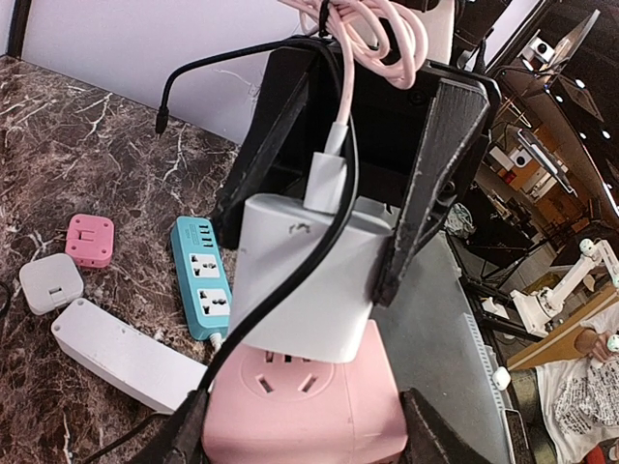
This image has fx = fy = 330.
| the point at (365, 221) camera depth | 9 cm |
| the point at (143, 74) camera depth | 59 cm |
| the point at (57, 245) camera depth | 31 cm |
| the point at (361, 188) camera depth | 15 cm |
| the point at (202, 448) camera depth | 8 cm |
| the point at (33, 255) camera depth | 28 cm |
